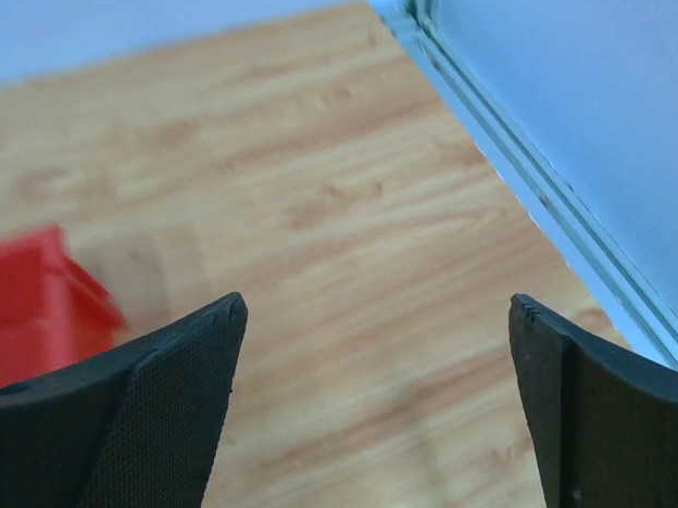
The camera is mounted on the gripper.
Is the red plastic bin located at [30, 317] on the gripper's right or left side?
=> left
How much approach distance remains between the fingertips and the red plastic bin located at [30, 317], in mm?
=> 82 mm
